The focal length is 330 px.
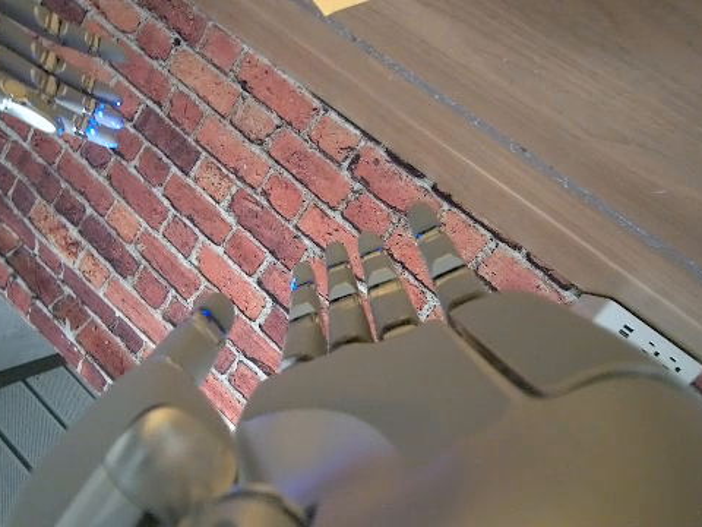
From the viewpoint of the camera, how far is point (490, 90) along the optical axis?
11.29 inches

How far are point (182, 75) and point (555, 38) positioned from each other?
694 millimetres

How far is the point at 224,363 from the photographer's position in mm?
667

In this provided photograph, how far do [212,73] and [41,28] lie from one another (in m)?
0.450

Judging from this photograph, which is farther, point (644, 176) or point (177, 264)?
point (177, 264)

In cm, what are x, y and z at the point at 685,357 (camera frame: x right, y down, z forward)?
(44.2, 11.8, 50.7)

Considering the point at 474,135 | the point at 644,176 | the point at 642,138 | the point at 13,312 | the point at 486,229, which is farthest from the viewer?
the point at 13,312

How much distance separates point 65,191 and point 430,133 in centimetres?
82.7

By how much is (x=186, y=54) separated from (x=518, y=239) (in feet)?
2.359

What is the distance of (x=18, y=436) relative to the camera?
106.7cm

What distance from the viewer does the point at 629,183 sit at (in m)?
0.280

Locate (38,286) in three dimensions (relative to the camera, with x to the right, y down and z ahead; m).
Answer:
(-0.789, 0.052, 0.715)

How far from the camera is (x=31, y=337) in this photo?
1242mm

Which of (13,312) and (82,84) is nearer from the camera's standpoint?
(82,84)

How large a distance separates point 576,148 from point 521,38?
102 mm

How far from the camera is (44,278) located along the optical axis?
2.345 feet

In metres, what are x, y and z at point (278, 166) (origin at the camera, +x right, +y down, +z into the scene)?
(-0.147, -0.178, 0.638)

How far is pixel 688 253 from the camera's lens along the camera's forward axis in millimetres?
312

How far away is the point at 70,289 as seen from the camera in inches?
27.89

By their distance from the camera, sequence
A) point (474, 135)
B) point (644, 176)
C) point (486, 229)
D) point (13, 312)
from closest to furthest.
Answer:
point (644, 176)
point (474, 135)
point (486, 229)
point (13, 312)

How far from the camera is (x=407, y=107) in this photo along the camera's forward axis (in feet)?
1.355

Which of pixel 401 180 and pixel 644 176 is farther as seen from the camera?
pixel 401 180

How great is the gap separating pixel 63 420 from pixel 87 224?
107.4 centimetres
